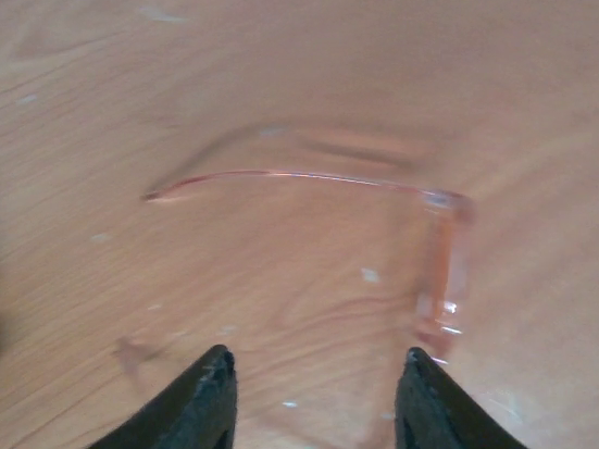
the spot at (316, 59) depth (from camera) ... 8.5 inches
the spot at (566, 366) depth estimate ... 7.9 inches
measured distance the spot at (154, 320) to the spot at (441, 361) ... 5.7 inches
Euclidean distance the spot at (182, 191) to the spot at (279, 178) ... 2.0 inches
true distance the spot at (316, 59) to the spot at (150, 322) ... 6.3 inches
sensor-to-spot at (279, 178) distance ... 8.5 inches
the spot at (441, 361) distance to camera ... 8.1 inches
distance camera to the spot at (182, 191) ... 8.6 inches
